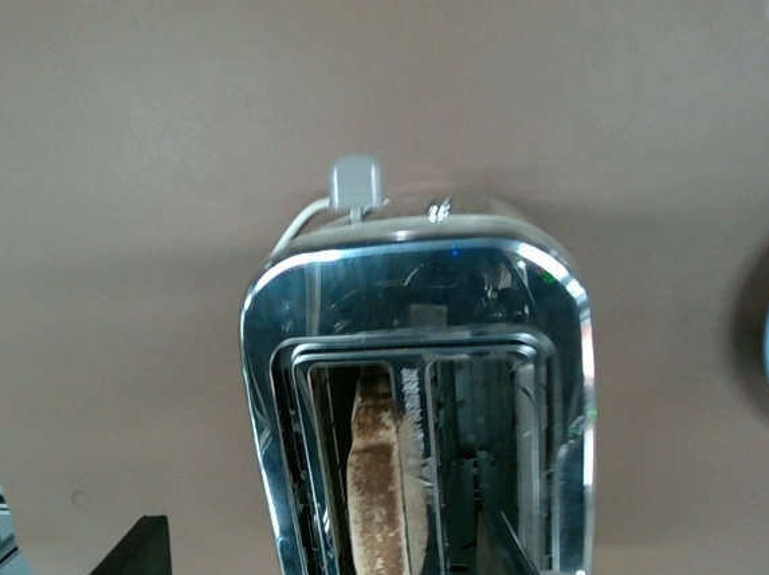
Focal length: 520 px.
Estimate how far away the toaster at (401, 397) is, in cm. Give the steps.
Real size ≈ 15.0 cm
Opposite edges: (248, 404), (593, 390)
Size in pixels = √((593 - 248)² + (404 - 390)²) = 345 px
Depth = focal length × real size / size in pixels = 520 × 15.0 / 345 = 22.6 cm
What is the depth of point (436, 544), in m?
0.251
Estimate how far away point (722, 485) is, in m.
0.400
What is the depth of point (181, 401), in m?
0.462
